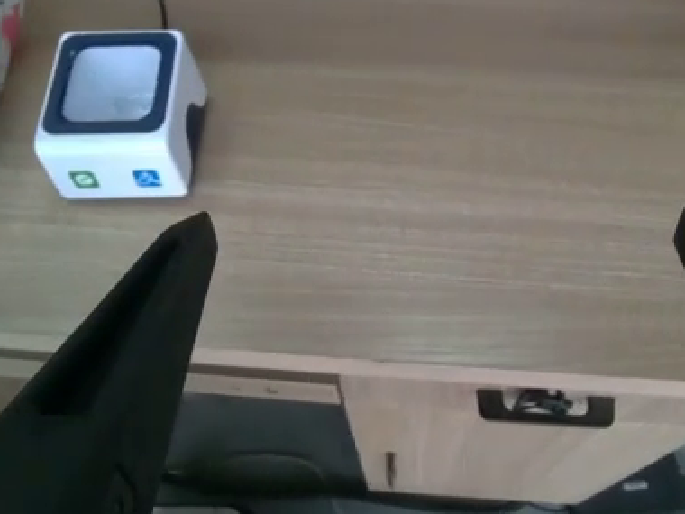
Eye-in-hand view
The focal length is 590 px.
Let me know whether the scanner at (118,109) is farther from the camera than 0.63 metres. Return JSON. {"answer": false}
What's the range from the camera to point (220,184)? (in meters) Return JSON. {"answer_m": 0.456}
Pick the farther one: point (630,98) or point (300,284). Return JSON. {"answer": "point (630,98)"}
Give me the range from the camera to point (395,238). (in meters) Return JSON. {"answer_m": 0.425}
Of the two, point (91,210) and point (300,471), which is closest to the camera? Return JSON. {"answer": "point (91,210)"}
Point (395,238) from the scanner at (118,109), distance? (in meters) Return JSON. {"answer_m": 0.215}
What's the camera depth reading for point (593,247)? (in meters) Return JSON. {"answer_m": 0.418}
